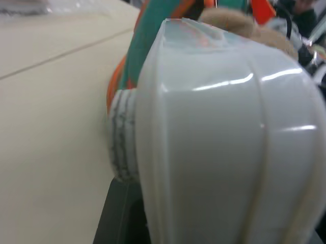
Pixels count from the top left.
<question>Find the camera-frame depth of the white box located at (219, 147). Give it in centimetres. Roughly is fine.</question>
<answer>5 cm</answer>
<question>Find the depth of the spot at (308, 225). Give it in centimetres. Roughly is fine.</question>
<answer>6 cm</answer>
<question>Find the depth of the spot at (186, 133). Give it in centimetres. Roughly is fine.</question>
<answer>5 cm</answer>
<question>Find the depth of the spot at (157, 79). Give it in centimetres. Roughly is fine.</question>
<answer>6 cm</answer>
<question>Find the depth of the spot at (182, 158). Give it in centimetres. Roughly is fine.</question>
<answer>5 cm</answer>
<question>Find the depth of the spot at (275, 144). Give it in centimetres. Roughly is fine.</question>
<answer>6 cm</answer>
